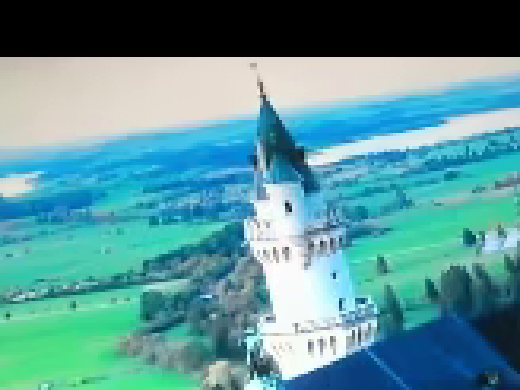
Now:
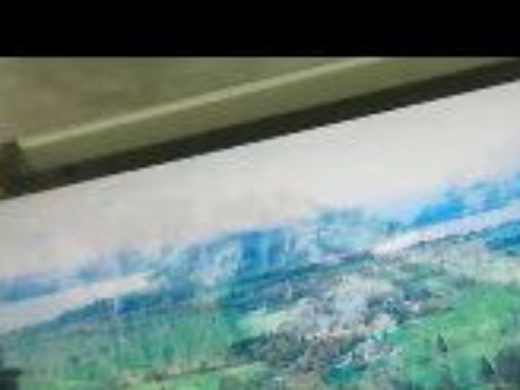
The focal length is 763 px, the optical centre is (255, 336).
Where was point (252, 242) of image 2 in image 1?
[156, 147]
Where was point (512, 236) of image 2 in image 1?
[451, 156]
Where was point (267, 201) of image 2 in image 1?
[171, 101]
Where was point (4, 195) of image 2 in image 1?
out of view
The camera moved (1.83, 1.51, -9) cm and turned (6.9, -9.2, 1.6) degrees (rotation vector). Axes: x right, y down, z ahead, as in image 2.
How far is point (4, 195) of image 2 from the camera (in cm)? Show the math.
Same point in image 1: out of view, so can't triangulate
Estimated depth ≈ 93.3 cm
